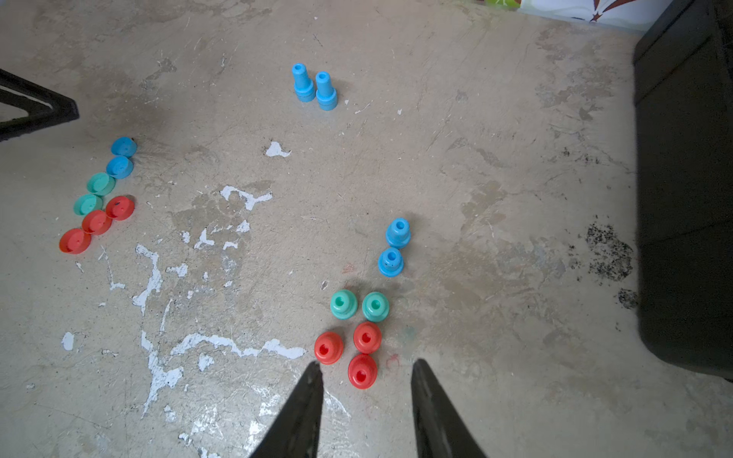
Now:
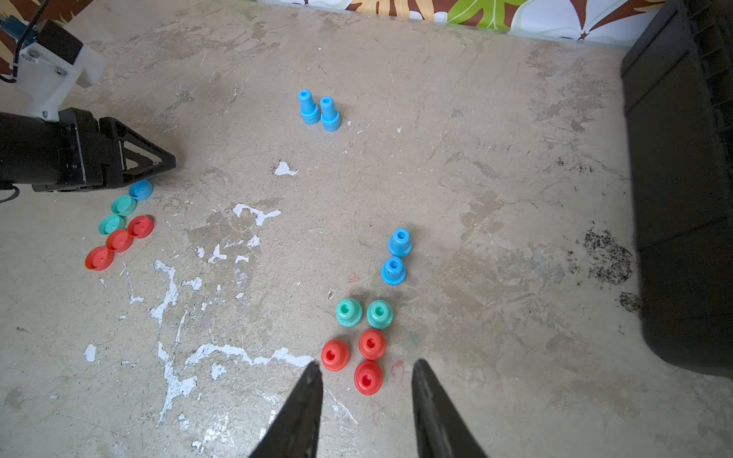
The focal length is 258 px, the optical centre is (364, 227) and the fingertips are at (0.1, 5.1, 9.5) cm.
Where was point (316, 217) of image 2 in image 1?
[310, 203]
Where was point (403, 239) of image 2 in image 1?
[402, 230]
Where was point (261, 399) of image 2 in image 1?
[251, 391]
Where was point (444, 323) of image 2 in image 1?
[441, 316]
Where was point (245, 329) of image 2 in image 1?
[234, 319]
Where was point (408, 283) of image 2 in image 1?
[405, 275]
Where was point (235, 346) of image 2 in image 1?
[224, 337]
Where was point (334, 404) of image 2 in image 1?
[326, 398]
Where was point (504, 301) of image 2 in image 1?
[503, 295]
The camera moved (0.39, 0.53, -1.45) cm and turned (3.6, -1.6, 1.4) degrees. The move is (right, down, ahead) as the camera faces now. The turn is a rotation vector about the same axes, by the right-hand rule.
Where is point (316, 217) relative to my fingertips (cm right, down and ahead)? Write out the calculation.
Same point in image 1: (310, 203)
Lens distortion: small
With the camera's turn undone = (310, 203) rotated by (-3.6, 1.6, -1.4) degrees = (317, 221)
Disparity in y = 221 - 217 = 4 px, too small to triangulate
Depth ≈ 31.2 cm
Right of the camera = (x - centre x) · depth / focal length = (316 - 364) · 31.2 / 258 = -5.8 cm
Down from the camera = (y - centre y) · depth / focal length = (217 - 227) · 31.2 / 258 = -1.2 cm
From the fingertips = (right, down, depth) - fingertips = (-5.8, -1.2, 31.2) - (0.1, 5.1, 9.5) = (-5.9, -6.3, 21.7) cm
Between the fingers? no
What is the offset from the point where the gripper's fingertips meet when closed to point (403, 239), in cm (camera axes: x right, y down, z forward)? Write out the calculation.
Same point in image 1: (402, 230)
Lens distortion: small
With the camera's turn undone = (402, 230) rotated by (-3.6, 1.6, -1.4) degrees = (410, 245)
Disparity in x = 410 - 403 = 7 px, too small to triangulate
Depth ≈ 25.7 cm
Right of the camera = (x - centre x) · depth / focal length = (403 - 364) · 25.7 / 258 = 3.9 cm
Down from the camera = (y - centre y) · depth / focal length = (239 - 227) · 25.7 / 258 = 1.2 cm
From the fingertips = (right, down, depth) - fingertips = (3.9, 1.2, 25.7) - (0.1, 5.1, 9.5) = (3.8, -3.9, 16.2) cm
Between the fingers? no
